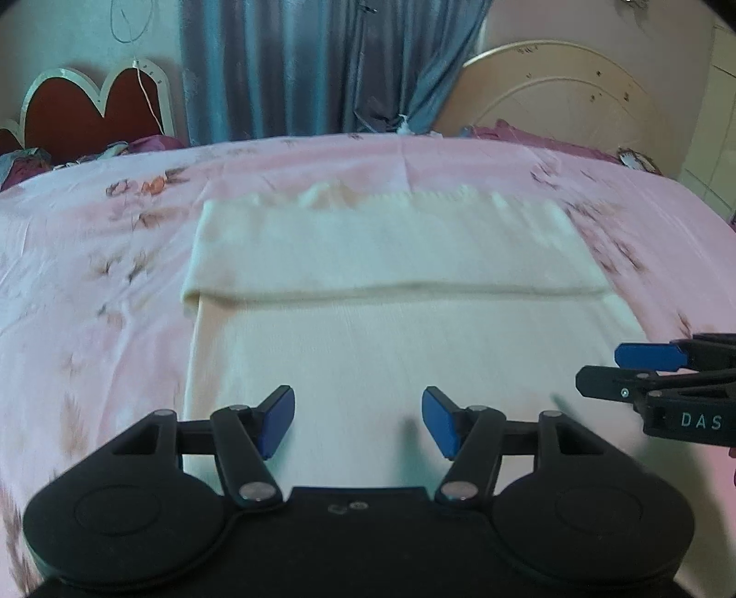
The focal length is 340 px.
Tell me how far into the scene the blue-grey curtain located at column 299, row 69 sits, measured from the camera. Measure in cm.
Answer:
118.4cm
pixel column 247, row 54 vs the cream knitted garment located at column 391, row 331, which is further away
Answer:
pixel column 247, row 54
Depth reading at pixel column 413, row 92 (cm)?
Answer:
131.5cm
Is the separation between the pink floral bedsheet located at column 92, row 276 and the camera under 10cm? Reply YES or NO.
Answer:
NO
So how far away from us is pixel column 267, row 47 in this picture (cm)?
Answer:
108.4cm
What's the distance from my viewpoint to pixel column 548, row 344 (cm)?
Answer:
22.3cm
